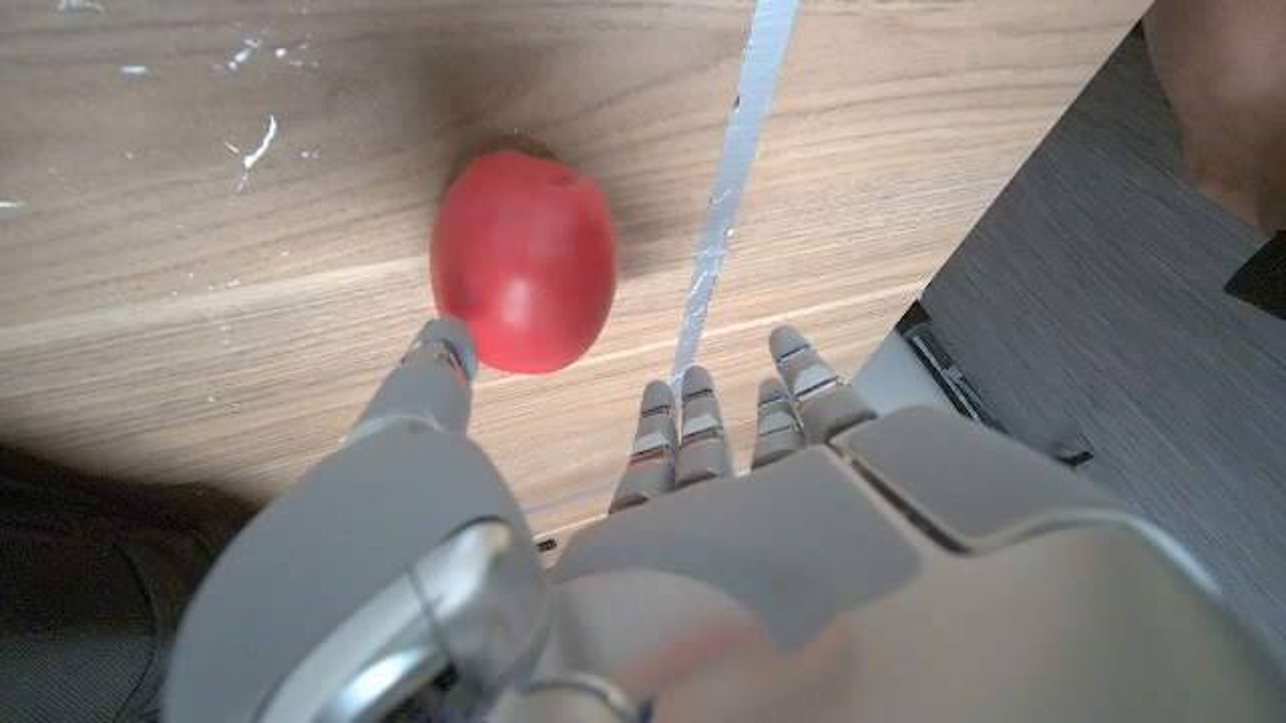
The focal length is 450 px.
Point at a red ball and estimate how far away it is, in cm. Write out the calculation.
Pixel: (525, 250)
Edges: (432, 240), (613, 288)
Size in the image = sqrt((613 - 432)^2 + (288 - 240)^2) = 187 px
True size: about 6.5 cm
Depth = focal length * true size / size in the image = 450 * 6.5 / 187 = 15.6 cm
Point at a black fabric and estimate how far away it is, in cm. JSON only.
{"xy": [109, 543], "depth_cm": 22.5}
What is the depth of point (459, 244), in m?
0.149
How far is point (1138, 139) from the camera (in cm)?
104.3
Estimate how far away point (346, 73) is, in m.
0.147
